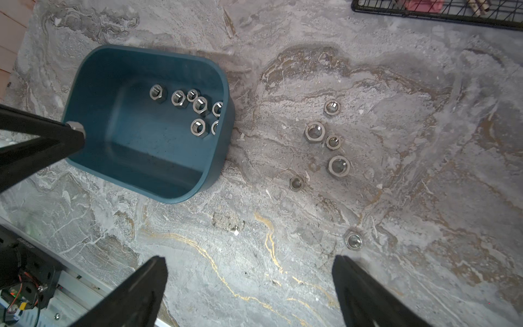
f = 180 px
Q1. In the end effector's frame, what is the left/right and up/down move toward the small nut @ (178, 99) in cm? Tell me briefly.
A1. It needs 11.9 cm left and 3.9 cm up.

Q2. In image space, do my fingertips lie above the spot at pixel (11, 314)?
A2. Yes.

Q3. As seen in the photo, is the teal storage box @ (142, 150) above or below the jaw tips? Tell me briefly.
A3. The teal storage box @ (142, 150) appears above the jaw tips in the photo.

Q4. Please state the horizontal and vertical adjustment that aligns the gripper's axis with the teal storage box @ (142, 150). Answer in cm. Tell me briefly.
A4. Go 18.1 cm left and 3.2 cm down.

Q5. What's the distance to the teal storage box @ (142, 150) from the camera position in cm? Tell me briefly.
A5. The depth is 30.1 cm.

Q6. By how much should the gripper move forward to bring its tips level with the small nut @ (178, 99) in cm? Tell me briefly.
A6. About 24.3 cm.

